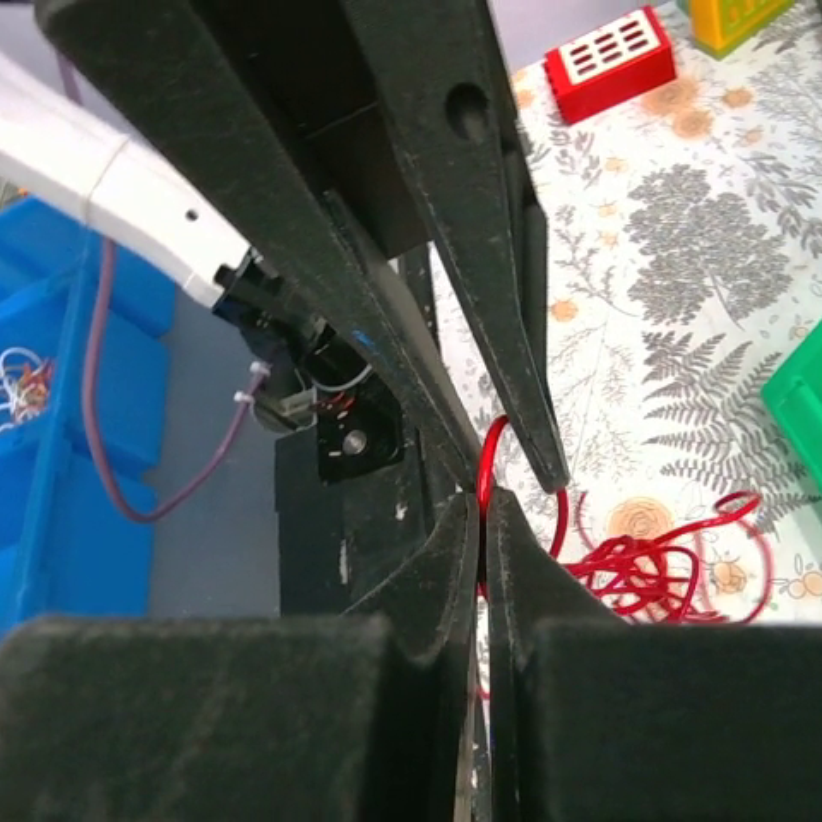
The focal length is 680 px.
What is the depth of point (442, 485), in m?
0.481
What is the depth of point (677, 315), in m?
0.455
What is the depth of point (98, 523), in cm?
50.3
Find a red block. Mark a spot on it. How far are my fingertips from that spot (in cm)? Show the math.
Where the fingertips would meet: pixel (484, 505), depth ~ 14.9 cm
Red block: pixel (620, 60), depth ~ 53.9 cm
Ahead = object depth - fingertip depth = 53.9 - 14.9 = 39.0 cm
Right of the fingertips ~ 10.7 cm
Down from the fingertips ~ -30.8 cm
Distance = sqrt(ahead**2 + right**2 + down**2) = sqrt(39.0**2 + 10.7**2 + (-30.8)**2) = 50.8 cm
